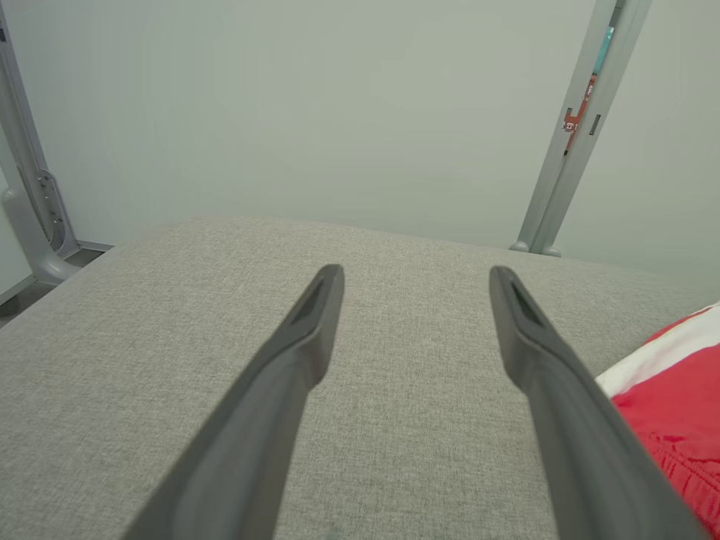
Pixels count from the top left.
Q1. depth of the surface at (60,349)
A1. 262 mm.

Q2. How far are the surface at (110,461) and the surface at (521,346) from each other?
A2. 215 mm.

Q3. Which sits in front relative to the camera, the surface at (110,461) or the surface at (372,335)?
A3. The surface at (110,461).

